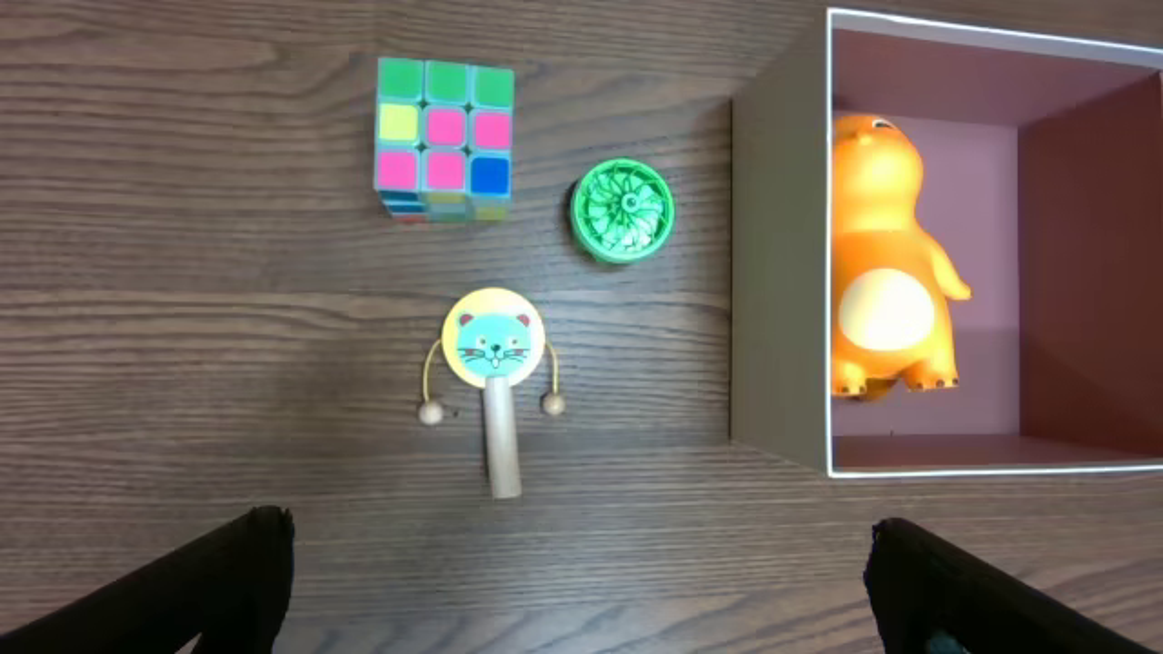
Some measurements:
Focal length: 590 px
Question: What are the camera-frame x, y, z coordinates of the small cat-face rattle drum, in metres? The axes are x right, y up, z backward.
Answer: (-0.044, -0.007, -0.294)

